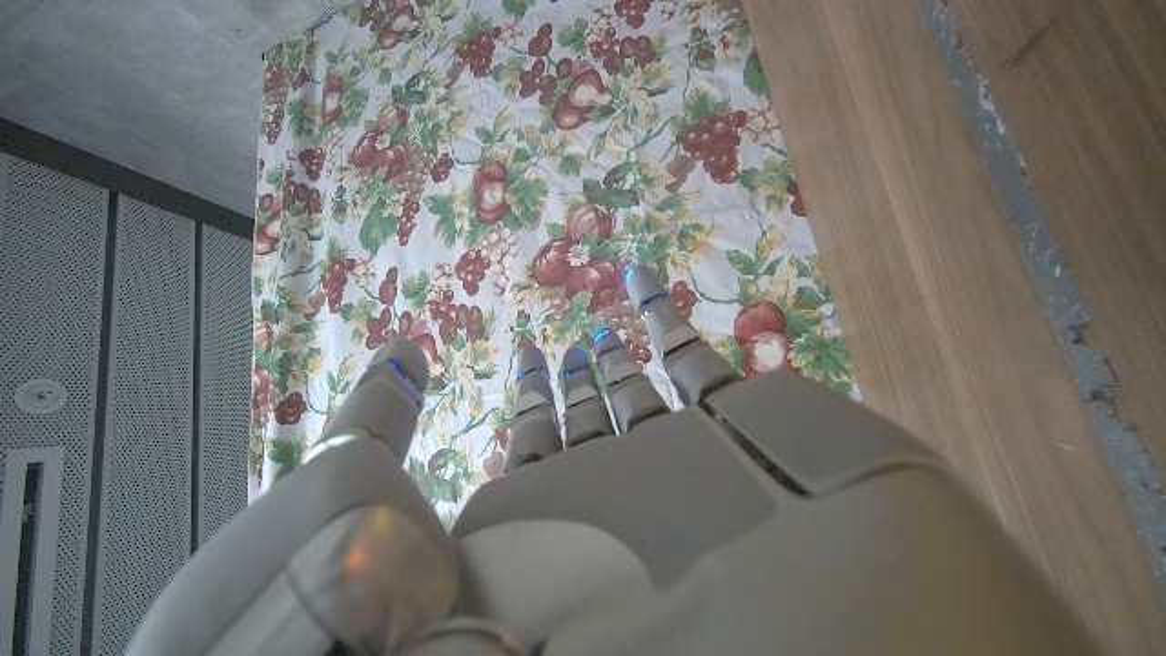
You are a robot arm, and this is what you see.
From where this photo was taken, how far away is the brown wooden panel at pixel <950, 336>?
Approximately 257 mm.
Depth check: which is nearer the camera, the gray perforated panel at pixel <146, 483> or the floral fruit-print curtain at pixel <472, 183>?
The floral fruit-print curtain.
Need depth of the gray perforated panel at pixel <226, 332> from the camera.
Approximately 1292 mm.
